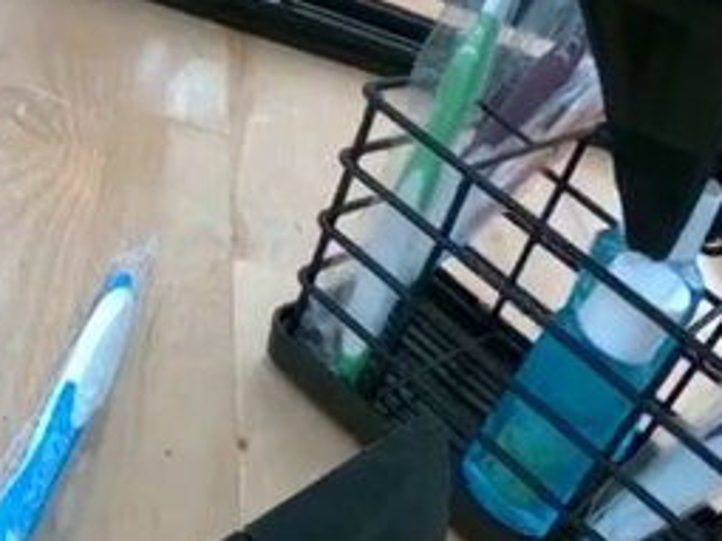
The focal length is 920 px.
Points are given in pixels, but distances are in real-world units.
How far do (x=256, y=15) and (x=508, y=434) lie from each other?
0.331 m

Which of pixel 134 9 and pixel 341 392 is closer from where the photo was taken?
pixel 341 392

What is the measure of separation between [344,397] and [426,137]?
0.087 metres

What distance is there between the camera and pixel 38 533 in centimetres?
23.4

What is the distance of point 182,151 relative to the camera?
39.9cm

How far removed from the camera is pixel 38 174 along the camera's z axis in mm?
351

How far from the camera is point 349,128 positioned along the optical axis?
475 millimetres

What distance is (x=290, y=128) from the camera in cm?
45.2

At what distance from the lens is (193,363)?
0.978 ft

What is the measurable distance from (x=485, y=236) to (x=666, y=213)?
0.218 m

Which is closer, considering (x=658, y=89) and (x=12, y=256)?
(x=658, y=89)

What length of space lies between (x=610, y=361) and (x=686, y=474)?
1.50 inches

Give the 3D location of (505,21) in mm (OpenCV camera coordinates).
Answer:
(41, -70, 258)

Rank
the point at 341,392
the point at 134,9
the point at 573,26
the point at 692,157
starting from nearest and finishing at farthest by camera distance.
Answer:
the point at 692,157 → the point at 573,26 → the point at 341,392 → the point at 134,9

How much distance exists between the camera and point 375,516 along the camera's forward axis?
3.09 inches

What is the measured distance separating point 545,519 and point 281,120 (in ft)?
0.849

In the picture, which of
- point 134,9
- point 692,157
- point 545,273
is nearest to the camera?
point 692,157

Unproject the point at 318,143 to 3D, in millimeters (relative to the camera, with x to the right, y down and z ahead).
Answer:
(-18, -60, 448)

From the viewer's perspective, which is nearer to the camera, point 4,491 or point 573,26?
point 4,491

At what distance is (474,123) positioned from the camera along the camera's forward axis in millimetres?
267

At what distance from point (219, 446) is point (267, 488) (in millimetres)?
19

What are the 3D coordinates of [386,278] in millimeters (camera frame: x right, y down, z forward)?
(9, 3, 277)

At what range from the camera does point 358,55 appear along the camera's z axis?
0.535 meters
